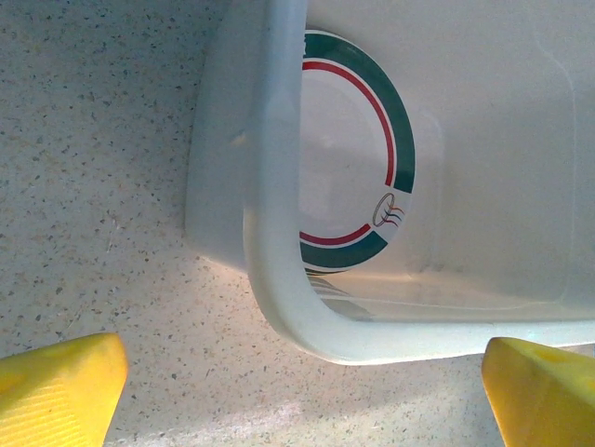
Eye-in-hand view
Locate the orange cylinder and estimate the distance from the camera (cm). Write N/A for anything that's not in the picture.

N/A

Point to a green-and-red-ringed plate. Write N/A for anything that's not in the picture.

353,158

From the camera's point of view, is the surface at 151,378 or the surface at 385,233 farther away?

The surface at 385,233.

